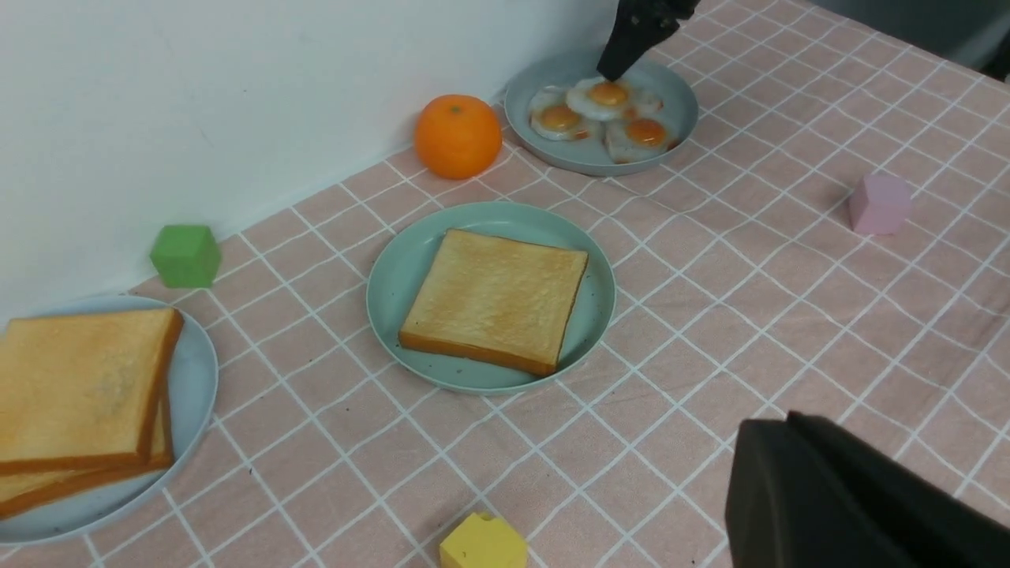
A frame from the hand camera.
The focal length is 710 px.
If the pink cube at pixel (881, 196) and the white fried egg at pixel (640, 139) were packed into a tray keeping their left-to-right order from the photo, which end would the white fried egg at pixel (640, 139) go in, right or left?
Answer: Left
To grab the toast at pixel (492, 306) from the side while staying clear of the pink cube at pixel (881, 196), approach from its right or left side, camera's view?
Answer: Left
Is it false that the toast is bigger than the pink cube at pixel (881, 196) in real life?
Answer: No
